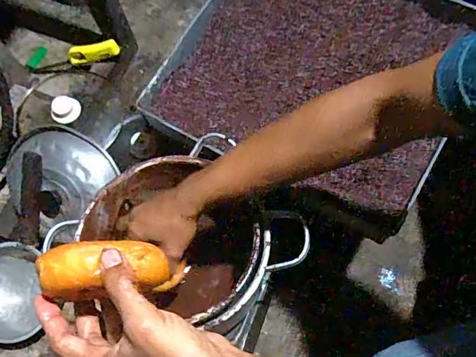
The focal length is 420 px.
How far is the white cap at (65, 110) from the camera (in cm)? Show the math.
Opposite edges: (50, 109), (82, 109)
Actual span ≈ 6.5 cm
Span in pixels = 82 - 50 = 32 px
Distance = focal length * actual span / span in pixels = 420 * 6.5 / 32 = 85.3 cm
